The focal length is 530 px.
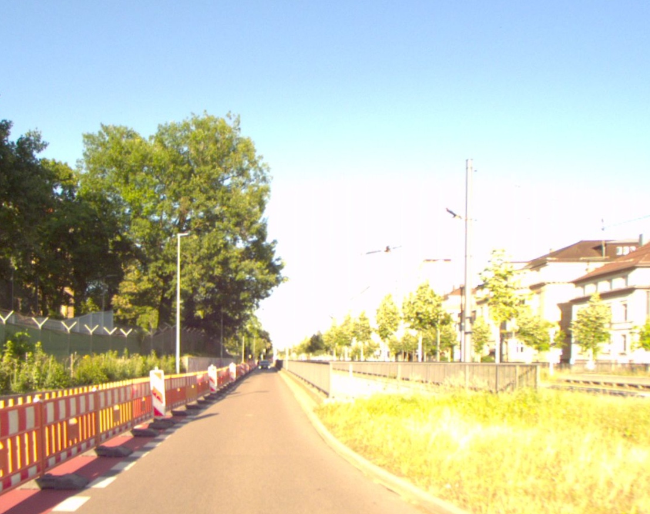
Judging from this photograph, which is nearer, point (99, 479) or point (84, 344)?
point (99, 479)

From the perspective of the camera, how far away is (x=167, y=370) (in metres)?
27.1

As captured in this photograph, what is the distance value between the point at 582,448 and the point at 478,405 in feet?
12.7

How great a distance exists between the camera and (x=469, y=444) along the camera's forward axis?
30.1 feet

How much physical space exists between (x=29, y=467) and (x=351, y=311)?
182ft

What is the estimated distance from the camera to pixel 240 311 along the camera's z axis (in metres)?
51.3

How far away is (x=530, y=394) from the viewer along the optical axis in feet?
46.5

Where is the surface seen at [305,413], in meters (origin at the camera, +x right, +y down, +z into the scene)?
(-0.61, 4.50, 15.22)

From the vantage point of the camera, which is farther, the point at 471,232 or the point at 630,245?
the point at 630,245

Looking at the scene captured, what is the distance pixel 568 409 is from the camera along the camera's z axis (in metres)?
14.2

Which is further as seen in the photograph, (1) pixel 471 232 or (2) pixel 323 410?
(1) pixel 471 232

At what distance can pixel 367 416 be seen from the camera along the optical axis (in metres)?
12.2

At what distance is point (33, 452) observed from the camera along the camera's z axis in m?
5.41

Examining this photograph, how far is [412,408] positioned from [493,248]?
9305 mm

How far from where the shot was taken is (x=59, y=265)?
3493cm

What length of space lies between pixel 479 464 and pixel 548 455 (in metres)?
0.95

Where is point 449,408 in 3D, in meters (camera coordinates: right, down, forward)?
(2.90, 3.67, 13.34)

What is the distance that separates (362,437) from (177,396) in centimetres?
734

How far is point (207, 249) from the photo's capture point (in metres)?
41.2

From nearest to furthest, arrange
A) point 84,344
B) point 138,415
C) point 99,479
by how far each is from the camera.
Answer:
point 99,479, point 138,415, point 84,344

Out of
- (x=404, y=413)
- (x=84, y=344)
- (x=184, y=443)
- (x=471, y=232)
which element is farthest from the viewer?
(x=471, y=232)

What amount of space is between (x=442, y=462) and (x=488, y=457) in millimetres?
1260

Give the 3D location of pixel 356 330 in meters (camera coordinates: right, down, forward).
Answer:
(2.42, 6.73, 49.78)
